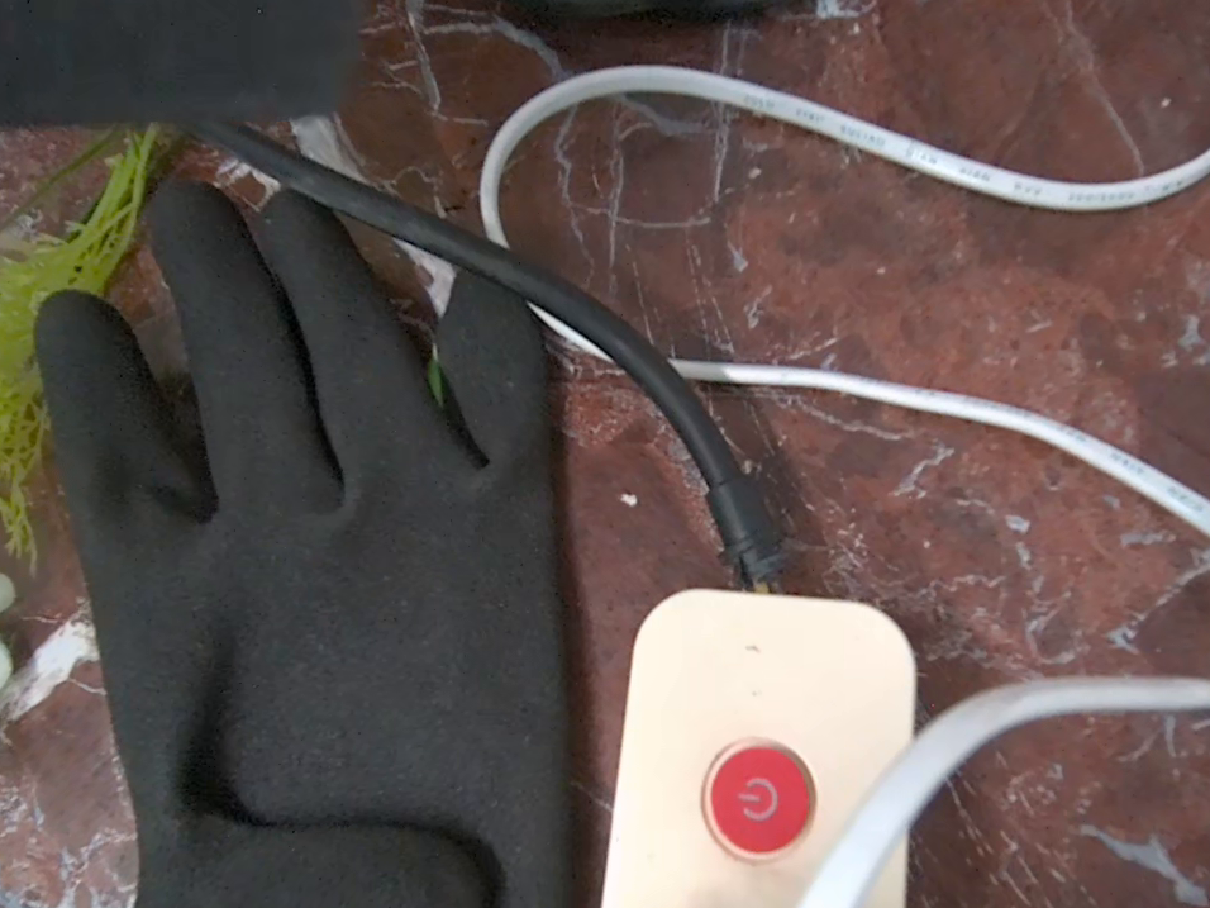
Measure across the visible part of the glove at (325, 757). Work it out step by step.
Actual span: about 8.7 cm
Edge pixels: (122, 760), (570, 755)
Span in pixels = sqrt((570 - 122)^2 + (760 - 755)^2) = 448 px
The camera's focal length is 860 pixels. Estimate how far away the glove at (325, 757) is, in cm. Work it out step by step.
Distance from the camera = focal length * actual span / span in pixels = 860 * 8.7 / 448 = 16.7 cm
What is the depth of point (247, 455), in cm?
17.3
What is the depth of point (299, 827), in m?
0.165
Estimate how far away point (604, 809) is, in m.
0.164
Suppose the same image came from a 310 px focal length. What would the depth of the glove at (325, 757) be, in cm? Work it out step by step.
Distance from the camera = focal length * actual span / span in pixels = 310 * 8.7 / 448 = 6.0 cm
